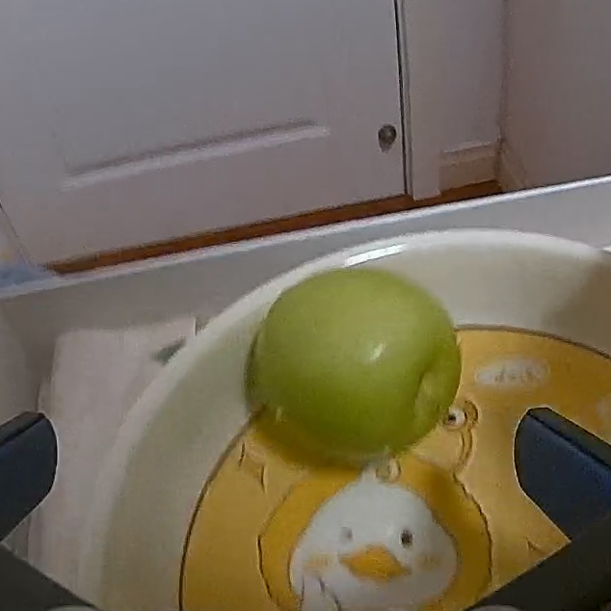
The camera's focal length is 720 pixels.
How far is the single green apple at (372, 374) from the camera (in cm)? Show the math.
Actual span ≈ 5.4 cm
Opposite edges: (258, 326), (450, 408)
Span in the image = √((450 − 258)² + (408 − 326)²) = 209 px
Distance from the camera = focal length × actual span ÷ span in the image = 720 × 5.4 ÷ 209 = 18.6 cm
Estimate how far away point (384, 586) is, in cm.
17.4
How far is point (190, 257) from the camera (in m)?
0.225
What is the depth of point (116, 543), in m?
0.163
